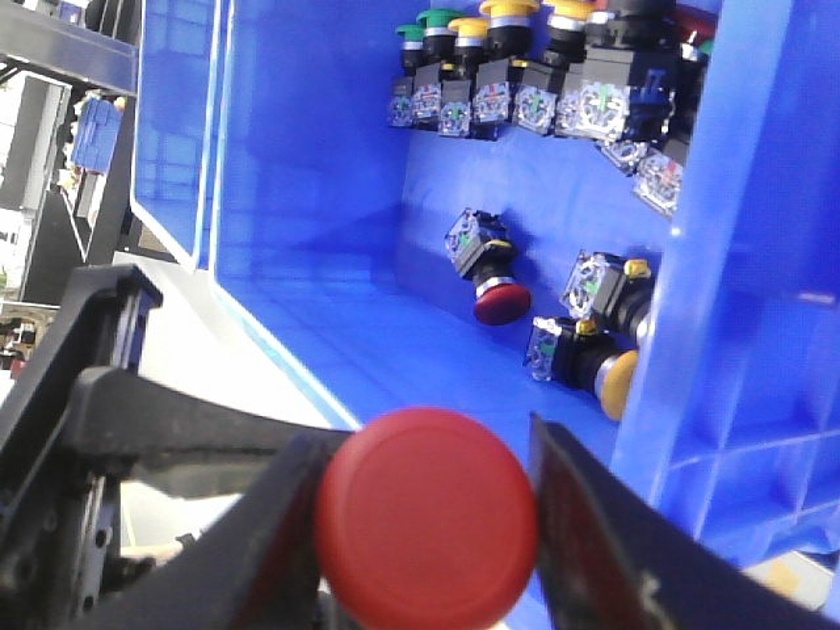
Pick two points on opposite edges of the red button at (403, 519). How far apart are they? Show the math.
Real size ≈ 3.3 cm
Edge pixels: (316, 519), (536, 519)
Size in the image = 536 - 316 = 220 px
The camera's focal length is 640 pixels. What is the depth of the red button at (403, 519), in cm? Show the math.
Depth = focal length × real size / size in the image = 640 × 3.3 / 220 = 9.6 cm
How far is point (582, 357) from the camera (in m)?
0.353
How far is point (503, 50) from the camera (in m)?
0.418
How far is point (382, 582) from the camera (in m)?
0.091
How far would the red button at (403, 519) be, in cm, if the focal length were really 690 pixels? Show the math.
Depth = focal length × real size / size in the image = 690 × 3.3 / 220 = 10.3 cm
